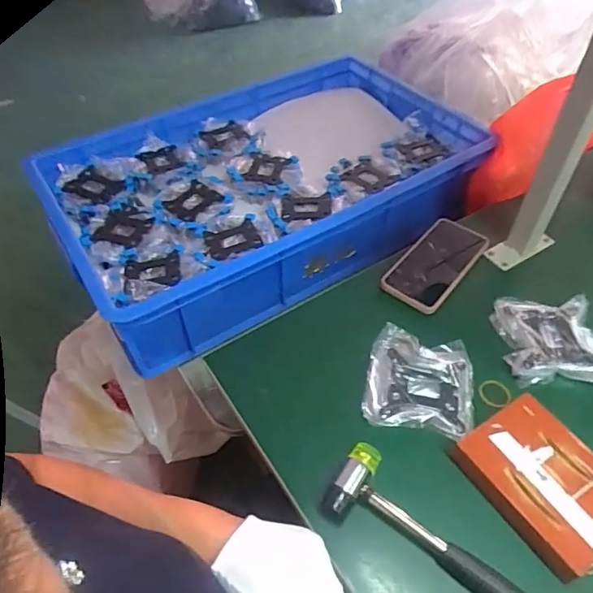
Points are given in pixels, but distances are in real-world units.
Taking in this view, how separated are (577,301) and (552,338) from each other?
67 mm

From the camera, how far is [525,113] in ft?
2.411

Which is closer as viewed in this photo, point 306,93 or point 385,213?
point 385,213

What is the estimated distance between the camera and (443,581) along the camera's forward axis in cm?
42.6

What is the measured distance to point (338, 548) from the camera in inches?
17.62

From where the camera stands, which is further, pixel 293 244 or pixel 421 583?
pixel 293 244

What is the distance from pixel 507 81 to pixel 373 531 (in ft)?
2.636

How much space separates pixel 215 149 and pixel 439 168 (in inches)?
13.90

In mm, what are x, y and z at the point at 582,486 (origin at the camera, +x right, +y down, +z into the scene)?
(259, 172, 448)

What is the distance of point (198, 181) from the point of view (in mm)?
748

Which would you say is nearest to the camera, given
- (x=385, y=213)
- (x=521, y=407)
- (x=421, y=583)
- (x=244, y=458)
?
(x=421, y=583)

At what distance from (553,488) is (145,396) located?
0.631 m

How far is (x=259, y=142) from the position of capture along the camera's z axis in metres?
0.827

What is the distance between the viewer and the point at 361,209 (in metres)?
0.665

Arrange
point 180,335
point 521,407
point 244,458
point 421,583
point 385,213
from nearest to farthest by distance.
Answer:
point 421,583
point 521,407
point 180,335
point 385,213
point 244,458

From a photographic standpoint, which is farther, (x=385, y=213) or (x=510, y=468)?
(x=385, y=213)

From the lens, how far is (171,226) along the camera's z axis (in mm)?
698

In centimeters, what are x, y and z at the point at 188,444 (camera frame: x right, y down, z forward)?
(-19.1, 26.4, 88.0)

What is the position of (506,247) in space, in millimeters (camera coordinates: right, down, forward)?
(290, -68, 684)

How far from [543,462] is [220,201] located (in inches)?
20.41

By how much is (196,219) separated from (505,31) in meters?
0.605

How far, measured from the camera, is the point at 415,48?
102.8 centimetres

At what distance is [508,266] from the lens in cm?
67.0
